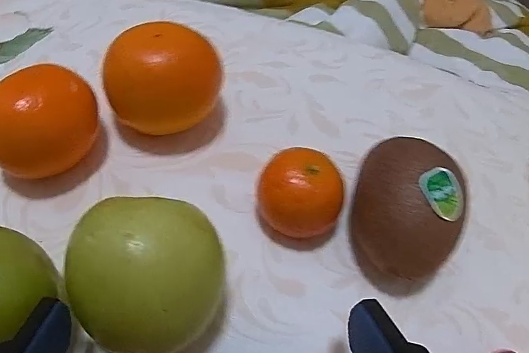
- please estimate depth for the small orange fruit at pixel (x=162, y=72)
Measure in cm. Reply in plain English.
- The camera sees the small orange fruit at pixel (x=162, y=72) at a depth of 15.8cm.
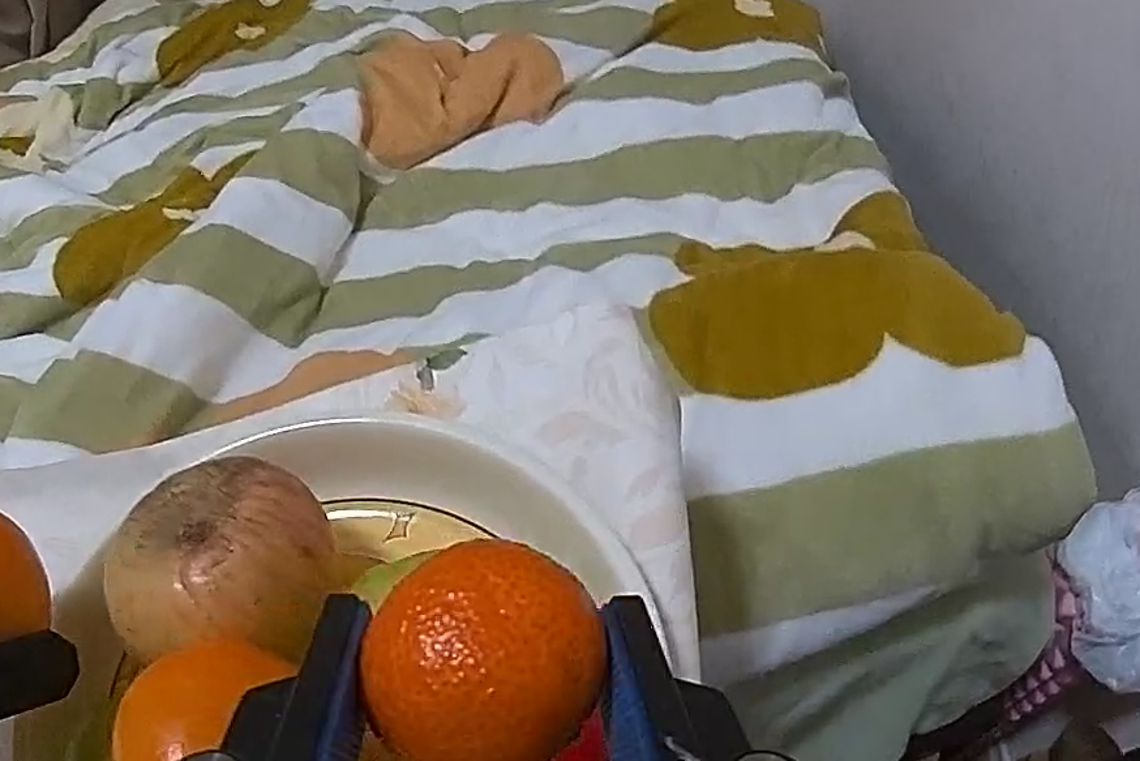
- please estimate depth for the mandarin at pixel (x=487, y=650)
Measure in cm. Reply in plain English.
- The camera sees the mandarin at pixel (x=487, y=650) at a depth of 9.7cm.
